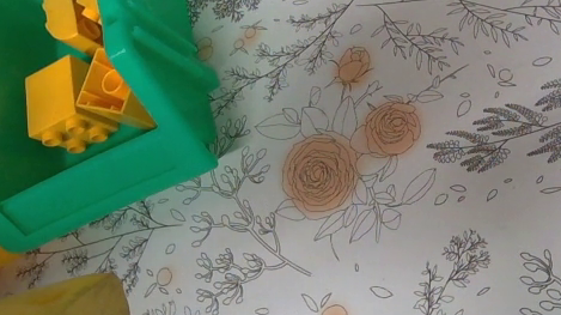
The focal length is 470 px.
> The gripper needs to line up with the green bin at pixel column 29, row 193; what side-to-side move does that take in inches?
left: 5.9 inches
> In this picture, how far from the camera is the green bin in inches?
8.6 inches
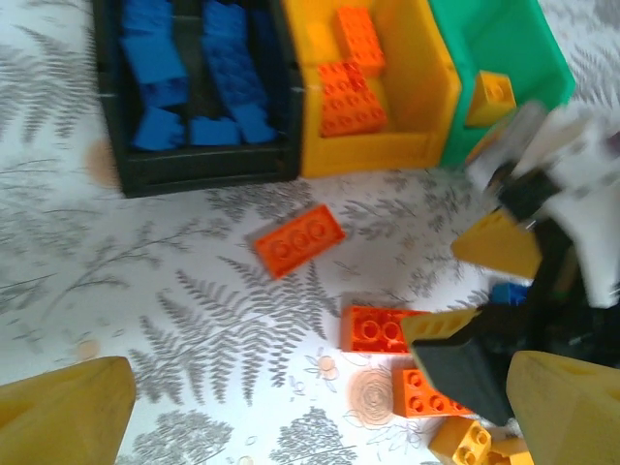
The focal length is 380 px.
> The gripper needs to line up with the yellow-orange bin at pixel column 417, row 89; what side-to-side move does that take in inches?
right: 3.3 inches
> In this picture, how far from the camera is the yellow-orange bin in inches?
12.3 inches
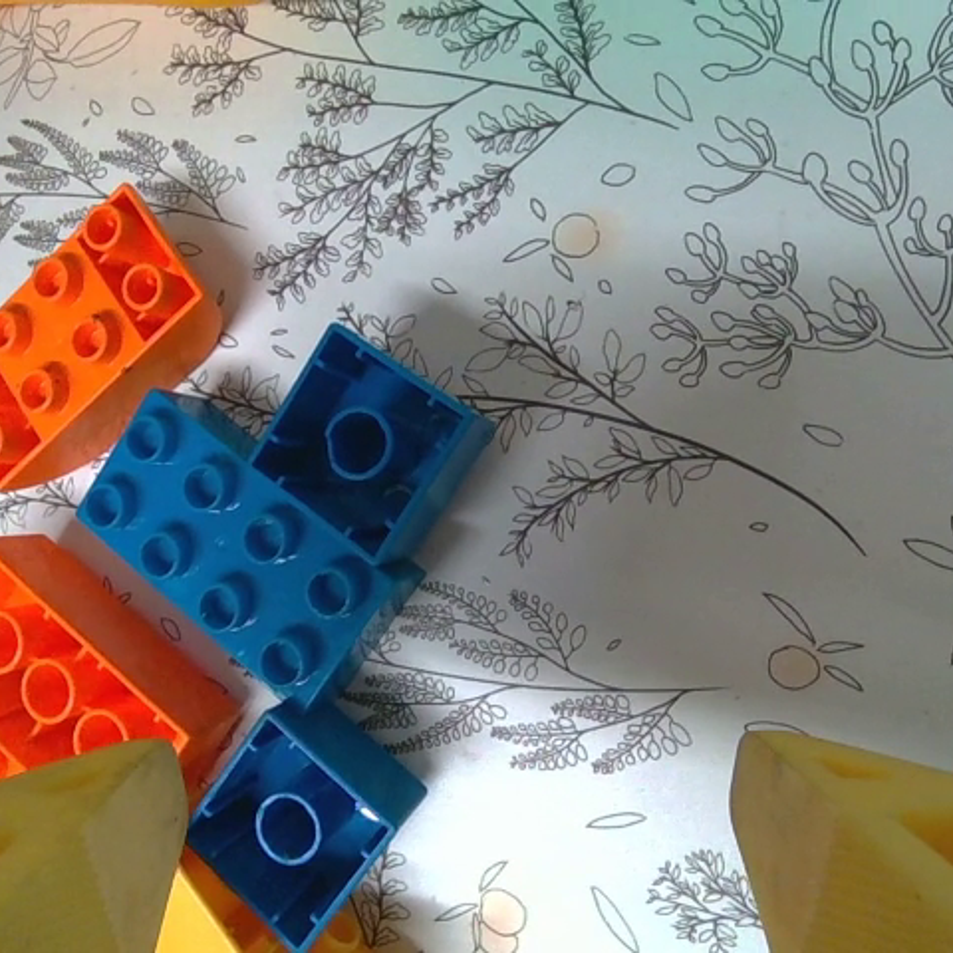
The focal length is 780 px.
> The gripper needs to line up with the blue lego at pixel column 312, row 799; what side-to-side move does that take in inches?
left: 1.0 inches
> In this picture, how far from the camera is the blue lego at pixel column 312, row 799 in inches?
5.5 inches
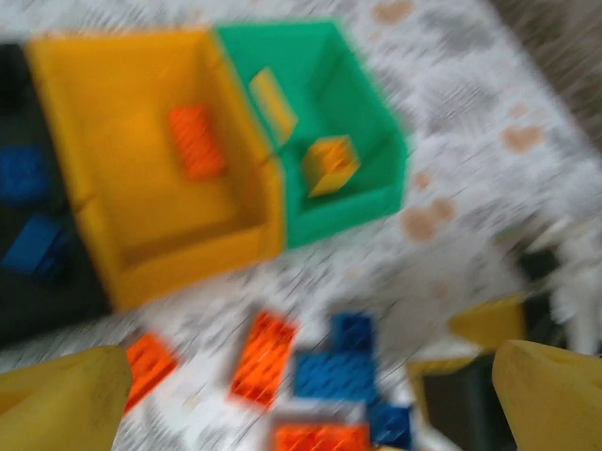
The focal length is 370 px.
> The gripper needs to line up with the yellow brick at pixel column 331, row 163; what side-to-side move does that take in inches?
right: 0.8 inches
> In this picture, how far from the camera is the orange lego at pixel column 261, row 365 in inches?
10.1 inches
